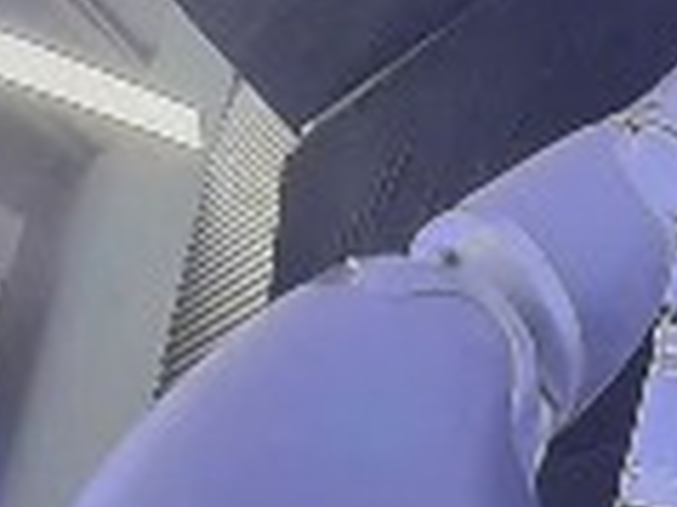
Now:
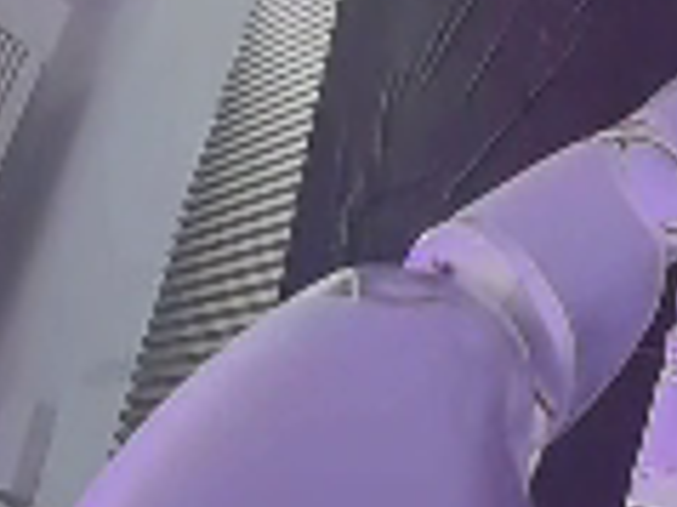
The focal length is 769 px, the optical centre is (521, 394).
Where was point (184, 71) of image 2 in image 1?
[141, 268]
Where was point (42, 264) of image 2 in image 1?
[20, 478]
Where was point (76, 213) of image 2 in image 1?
[49, 423]
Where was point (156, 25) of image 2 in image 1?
[108, 228]
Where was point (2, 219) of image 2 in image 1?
out of view
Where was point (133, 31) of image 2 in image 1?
[87, 237]
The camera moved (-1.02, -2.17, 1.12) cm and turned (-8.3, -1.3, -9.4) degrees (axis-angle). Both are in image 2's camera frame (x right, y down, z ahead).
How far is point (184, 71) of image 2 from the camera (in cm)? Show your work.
Same point in image 1: (141, 268)
Lens distortion: too large to triangulate
Depth ≈ 189.1 cm
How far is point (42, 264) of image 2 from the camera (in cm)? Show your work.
Same point in image 1: (20, 478)
Lens distortion: too large to triangulate
Depth ≈ 166.0 cm
